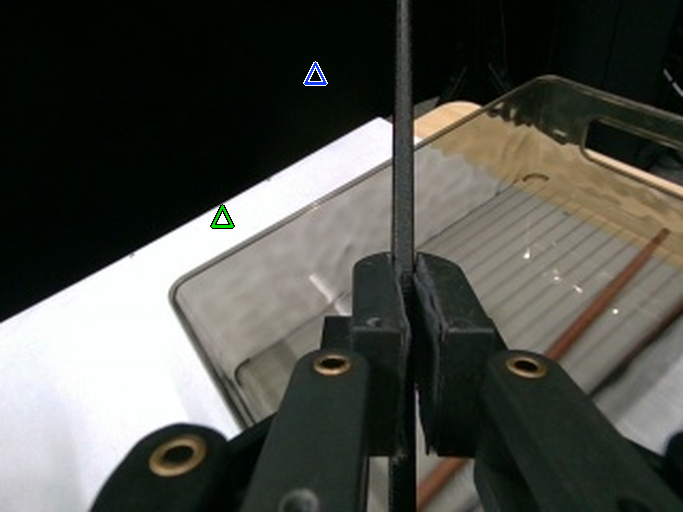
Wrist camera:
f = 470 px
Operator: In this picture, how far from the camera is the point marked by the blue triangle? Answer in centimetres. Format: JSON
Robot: {"value_cm": 65.7}
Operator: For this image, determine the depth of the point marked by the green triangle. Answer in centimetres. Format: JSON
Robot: {"value_cm": 37.5}
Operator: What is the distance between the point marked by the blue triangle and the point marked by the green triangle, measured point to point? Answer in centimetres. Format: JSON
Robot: {"value_cm": 36.6}
